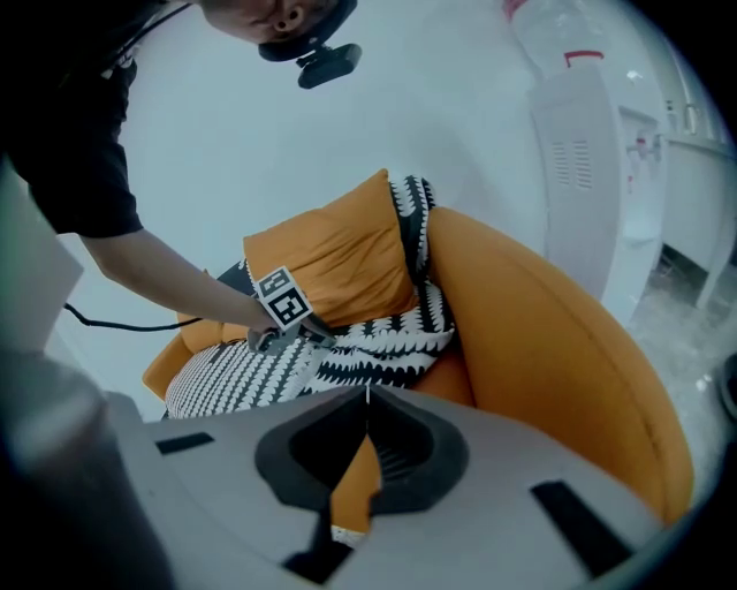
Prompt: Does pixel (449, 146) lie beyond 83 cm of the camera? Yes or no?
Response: no

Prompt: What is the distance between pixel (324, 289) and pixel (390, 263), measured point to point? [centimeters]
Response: ~17.6 cm

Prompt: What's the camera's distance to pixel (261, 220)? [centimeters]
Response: ~60.1 cm

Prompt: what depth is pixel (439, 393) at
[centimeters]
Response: ~22.5 cm

